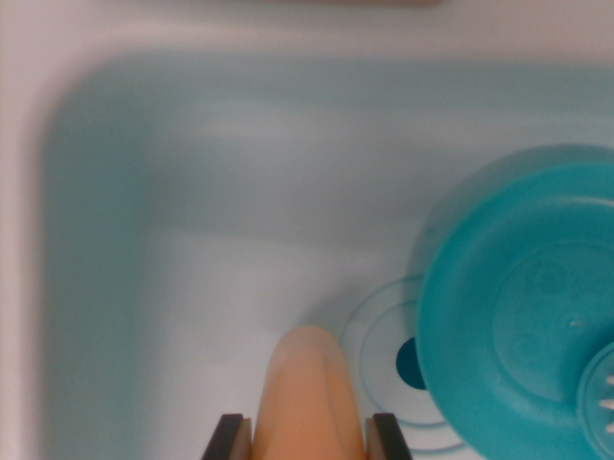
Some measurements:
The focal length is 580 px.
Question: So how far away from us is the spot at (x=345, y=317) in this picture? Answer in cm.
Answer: 19.1 cm.

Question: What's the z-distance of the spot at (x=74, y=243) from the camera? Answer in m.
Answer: 0.145 m.

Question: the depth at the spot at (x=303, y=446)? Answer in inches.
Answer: 5.0 in.

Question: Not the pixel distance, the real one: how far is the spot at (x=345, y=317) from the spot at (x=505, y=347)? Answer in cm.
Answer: 5.0 cm.

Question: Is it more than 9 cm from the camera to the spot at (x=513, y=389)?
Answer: Yes.

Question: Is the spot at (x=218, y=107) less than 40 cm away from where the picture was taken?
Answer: Yes.

